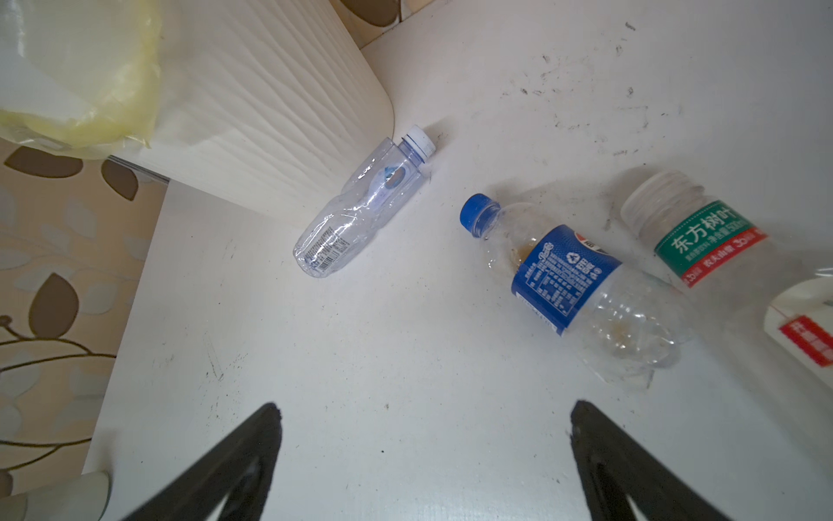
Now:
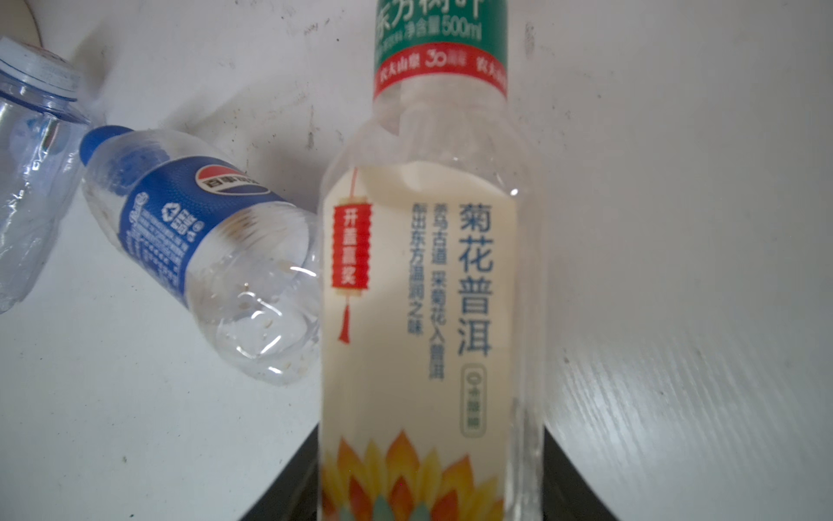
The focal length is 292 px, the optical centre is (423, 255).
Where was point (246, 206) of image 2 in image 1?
[619, 263]
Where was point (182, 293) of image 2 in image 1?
[576, 309]
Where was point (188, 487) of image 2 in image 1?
[442, 450]
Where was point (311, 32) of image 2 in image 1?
[620, 154]
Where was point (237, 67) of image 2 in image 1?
[550, 165]
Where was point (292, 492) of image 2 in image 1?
on the gripper
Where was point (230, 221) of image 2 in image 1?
[616, 271]
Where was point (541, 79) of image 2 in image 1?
out of view
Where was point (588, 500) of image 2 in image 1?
on the gripper
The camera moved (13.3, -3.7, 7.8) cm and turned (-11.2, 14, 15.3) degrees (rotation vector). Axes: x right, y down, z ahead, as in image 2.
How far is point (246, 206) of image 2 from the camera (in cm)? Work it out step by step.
In image 1: (619, 263)
Lens distortion: small
Corrected for the turn = (619, 263) rotated by (11.2, -14, -15.3) degrees = (522, 170)
Parallax in x = 522 - 246 = 276 px
Pixels from centre = 522 - 423 = 99 px
Depth = (focal length * move right - pixels from centre * move ahead) / parallax = (292 * 13.3 - 99 * 7.8) / 276 = (3883.6 - 772.2) / 276 = 3111.4 / 276 = 11.3 cm
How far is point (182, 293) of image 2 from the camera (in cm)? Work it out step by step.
In image 1: (576, 309)
Lens distortion: small
Corrected for the turn = (576, 309) rotated by (11.2, -14, -15.3) degrees = (495, 220)
Parallax in x = 495 - 182 = 313 px
Pixels from centre = 495 - 423 = 72 px
Depth = (focal length * move right - pixels from centre * move ahead) / parallax = (292 * 13.3 - 72 * 7.8) / 313 = (3883.6 - 561.6) / 313 = 3322 / 313 = 10.6 cm
